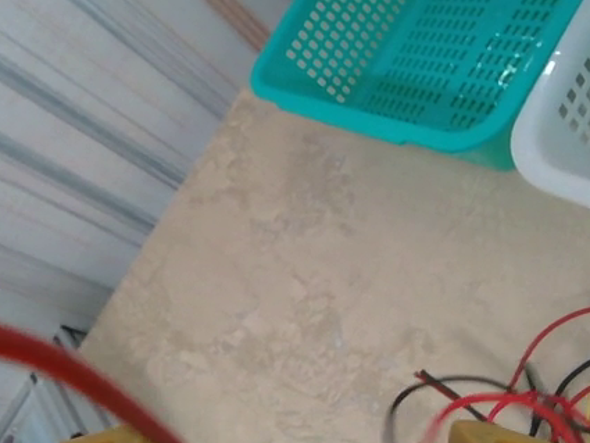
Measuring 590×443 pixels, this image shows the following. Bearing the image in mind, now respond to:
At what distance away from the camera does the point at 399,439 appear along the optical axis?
0.383 metres

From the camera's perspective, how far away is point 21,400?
0.717 m

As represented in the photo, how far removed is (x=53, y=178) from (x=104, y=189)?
6.5 cm

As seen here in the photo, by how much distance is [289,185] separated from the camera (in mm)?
569

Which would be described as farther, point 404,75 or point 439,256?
point 404,75

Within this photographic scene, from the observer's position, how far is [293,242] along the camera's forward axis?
0.532 metres

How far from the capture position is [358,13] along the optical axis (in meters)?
0.537

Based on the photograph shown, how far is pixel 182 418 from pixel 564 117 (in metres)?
0.421

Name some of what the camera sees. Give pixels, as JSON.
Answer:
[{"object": "red strand", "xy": [70, 370]}]

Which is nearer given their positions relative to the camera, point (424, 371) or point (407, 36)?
point (424, 371)

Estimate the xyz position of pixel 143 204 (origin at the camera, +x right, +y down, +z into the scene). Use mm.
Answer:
(-206, -22, 748)

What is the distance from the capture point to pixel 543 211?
0.391 meters

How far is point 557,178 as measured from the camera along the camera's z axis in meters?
0.282

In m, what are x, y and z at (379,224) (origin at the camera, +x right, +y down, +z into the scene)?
(0.074, 0.003, 0.477)

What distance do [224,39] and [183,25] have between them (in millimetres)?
60

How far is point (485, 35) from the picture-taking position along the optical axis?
1.601 ft

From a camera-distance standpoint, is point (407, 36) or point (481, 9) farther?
point (407, 36)

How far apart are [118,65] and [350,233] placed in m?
0.372
